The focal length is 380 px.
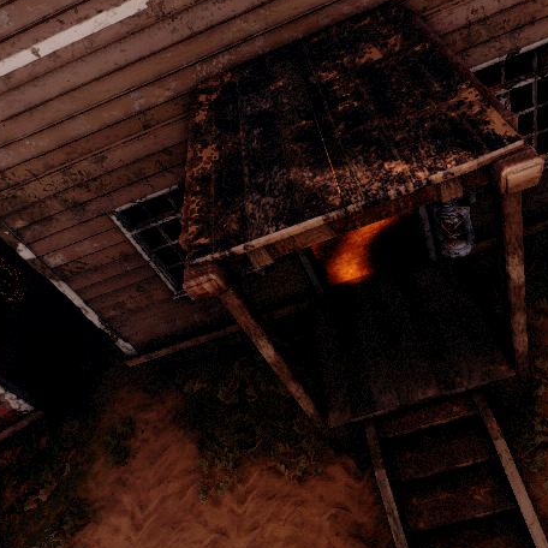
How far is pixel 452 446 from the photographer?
3.88 m

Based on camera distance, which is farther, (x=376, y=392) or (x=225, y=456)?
(x=225, y=456)

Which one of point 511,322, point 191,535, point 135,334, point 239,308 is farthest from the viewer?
point 135,334

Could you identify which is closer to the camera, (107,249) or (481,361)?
(481,361)

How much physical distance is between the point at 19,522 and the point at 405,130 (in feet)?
23.9

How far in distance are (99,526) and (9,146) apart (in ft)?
15.7

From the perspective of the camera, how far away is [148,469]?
5827 millimetres

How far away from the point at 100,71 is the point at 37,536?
19.7 feet

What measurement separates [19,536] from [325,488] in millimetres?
4371

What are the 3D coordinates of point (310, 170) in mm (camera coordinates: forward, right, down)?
(2388, 243, -673)

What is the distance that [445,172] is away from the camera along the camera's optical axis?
6.41ft

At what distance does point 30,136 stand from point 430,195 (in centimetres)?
408

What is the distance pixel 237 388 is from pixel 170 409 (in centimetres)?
116

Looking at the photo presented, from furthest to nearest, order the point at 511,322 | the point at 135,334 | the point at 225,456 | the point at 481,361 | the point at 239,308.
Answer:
1. the point at 135,334
2. the point at 225,456
3. the point at 481,361
4. the point at 511,322
5. the point at 239,308

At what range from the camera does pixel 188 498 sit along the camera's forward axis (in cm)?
526

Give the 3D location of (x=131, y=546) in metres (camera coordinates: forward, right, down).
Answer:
(5.19, -1.65, 3.21)

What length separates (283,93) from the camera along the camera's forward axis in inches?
119

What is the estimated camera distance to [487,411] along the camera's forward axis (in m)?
3.70

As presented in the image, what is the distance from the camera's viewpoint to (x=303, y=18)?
3.36 m

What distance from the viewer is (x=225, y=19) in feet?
11.1

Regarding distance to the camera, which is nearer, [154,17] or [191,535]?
[154,17]

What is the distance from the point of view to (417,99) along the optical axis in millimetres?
2350

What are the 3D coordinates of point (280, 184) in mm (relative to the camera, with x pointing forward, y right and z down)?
(2428, 53, -584)
